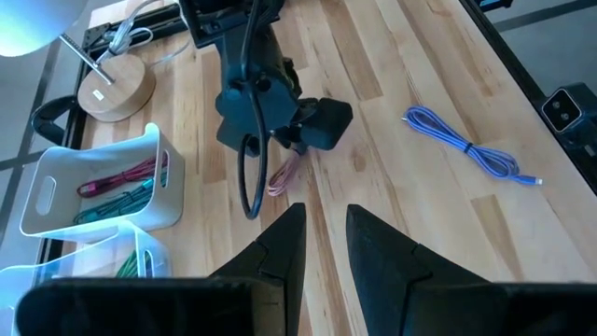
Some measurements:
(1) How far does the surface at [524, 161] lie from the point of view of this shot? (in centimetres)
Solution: roughly 38.7 centimetres
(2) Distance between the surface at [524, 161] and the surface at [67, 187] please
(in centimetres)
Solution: roughly 66.4 centimetres
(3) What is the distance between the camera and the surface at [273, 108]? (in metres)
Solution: roughly 0.268 metres
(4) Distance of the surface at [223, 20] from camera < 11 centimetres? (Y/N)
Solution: N
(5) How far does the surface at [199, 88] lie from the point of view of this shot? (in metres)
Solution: roughly 0.567 metres
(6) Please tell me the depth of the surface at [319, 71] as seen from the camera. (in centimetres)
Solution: roughly 52.6 centimetres
